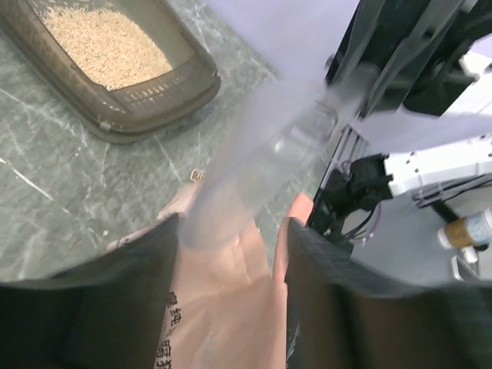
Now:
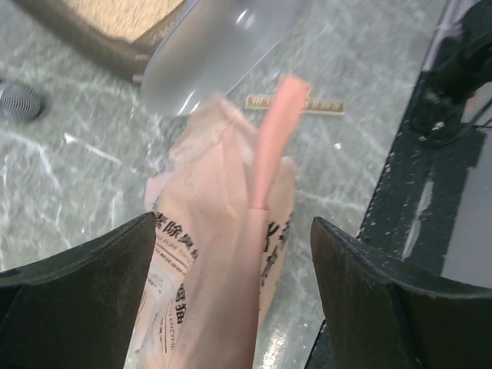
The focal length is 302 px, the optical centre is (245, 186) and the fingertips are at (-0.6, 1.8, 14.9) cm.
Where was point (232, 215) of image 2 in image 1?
[248, 284]
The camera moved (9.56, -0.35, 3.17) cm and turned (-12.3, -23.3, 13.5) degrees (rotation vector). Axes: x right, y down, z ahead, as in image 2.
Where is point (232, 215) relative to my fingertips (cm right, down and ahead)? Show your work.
Match in image 1: (248, 284)
Lens distortion: small
With the camera's turn undone = (248, 284) rotated by (12.3, 23.3, -13.5) degrees = (392, 203)
Shift in x = 392 − 232 = 160 px
Pixels from centre = 392 − 245 = 147 px
Depth = (focal length × move right − pixels from centre × move ahead) / shift = (302 × 9.56 − 147 × 3.17) / 160 = (2887.12 − 465.99) / 160 = 2421.13 / 160 = 15.1 cm
Right of the camera = (x − centre x) × depth / focal length = (232 − 245) × 15.1 / 302 = -0.6 cm
Down from the camera = (y − centre y) × depth / focal length = (215 − 186) × 15.1 / 302 = 1.4 cm
From the fingertips = (right, down, depth) − fingertips = (-0.6, 1.4, 15.1) − (-0.6, 1.8, 14.9) = (0.0, -0.4, 0.2) cm
Between the fingers? yes
